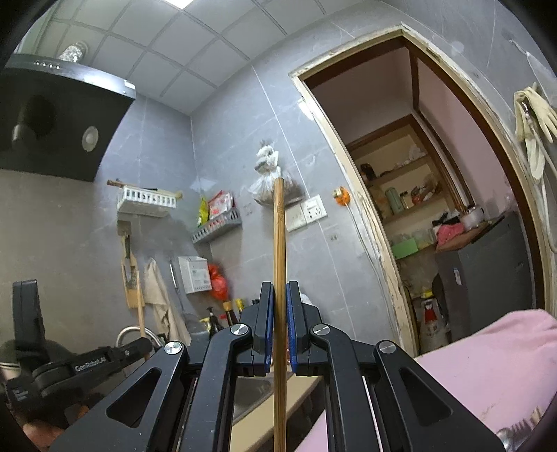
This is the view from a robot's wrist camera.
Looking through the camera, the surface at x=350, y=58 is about 79.8 centimeters away.
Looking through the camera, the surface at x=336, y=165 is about 76.7 centimeters away.
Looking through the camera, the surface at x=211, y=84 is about 114.2 centimeters away.
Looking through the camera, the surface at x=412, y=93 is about 129.2 centimeters away.
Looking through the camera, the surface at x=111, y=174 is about 71.6 centimeters away.
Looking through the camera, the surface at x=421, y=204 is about 162.7 centimeters away.
